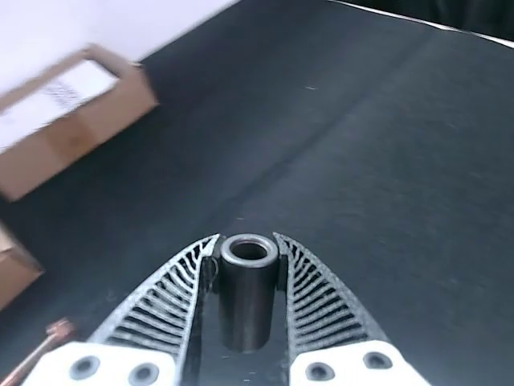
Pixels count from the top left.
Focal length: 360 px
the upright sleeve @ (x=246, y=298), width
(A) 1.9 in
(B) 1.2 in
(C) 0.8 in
(C) 0.8 in
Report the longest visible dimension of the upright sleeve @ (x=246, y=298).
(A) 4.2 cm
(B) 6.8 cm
(A) 4.2 cm
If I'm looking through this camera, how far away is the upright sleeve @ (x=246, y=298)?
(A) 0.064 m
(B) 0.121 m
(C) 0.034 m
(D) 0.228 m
(B) 0.121 m
